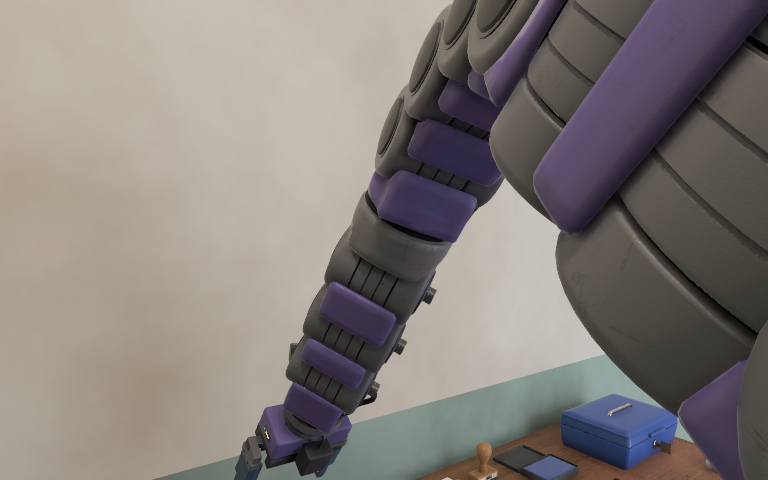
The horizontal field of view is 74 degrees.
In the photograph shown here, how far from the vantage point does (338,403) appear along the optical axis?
0.516 m

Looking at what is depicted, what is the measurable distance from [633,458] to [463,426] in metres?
0.372

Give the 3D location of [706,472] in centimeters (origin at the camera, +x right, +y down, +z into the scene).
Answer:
(69.7, 50.3, 110.2)

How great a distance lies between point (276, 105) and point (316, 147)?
94 mm

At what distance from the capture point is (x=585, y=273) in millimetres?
141

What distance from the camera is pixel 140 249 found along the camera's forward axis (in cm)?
68.9

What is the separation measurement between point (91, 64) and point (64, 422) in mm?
453

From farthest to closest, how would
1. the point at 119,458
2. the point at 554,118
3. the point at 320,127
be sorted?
1. the point at 320,127
2. the point at 119,458
3. the point at 554,118

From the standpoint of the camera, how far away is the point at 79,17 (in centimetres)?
63.0

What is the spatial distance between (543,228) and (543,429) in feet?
1.686

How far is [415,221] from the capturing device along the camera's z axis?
0.400 meters

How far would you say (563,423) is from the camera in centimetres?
120.3

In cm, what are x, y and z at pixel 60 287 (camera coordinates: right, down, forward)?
(-40.2, 5.9, 63.4)

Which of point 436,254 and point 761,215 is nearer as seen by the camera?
point 761,215

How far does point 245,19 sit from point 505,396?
3.166 ft

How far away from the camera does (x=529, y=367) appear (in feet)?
4.132

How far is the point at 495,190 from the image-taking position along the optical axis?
397 mm

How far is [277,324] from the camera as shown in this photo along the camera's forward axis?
82.3cm

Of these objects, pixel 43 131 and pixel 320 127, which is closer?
pixel 43 131

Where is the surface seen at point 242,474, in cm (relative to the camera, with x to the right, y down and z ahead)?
(-16.6, 27.5, 59.7)

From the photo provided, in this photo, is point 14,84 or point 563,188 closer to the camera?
point 563,188

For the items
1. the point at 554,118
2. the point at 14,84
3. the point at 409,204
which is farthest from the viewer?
the point at 14,84

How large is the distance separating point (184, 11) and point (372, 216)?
0.494 meters
